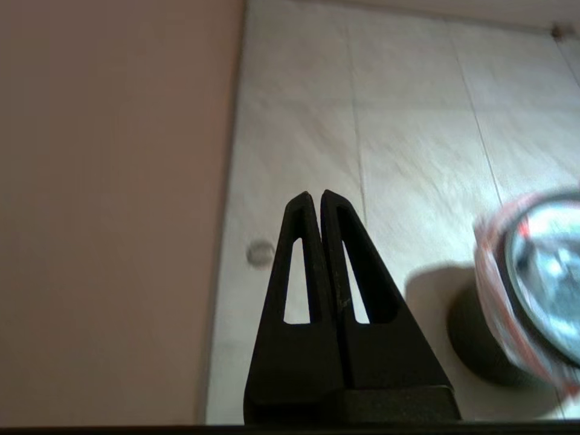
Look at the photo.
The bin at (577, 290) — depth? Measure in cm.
approximately 59.7 cm
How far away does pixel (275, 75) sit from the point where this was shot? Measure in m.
approximately 1.101 m
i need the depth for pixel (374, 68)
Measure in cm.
approximately 113.5 cm
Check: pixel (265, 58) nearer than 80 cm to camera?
nope
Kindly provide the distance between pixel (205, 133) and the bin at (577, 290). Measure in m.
approximately 0.658 m
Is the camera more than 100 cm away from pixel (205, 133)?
nope
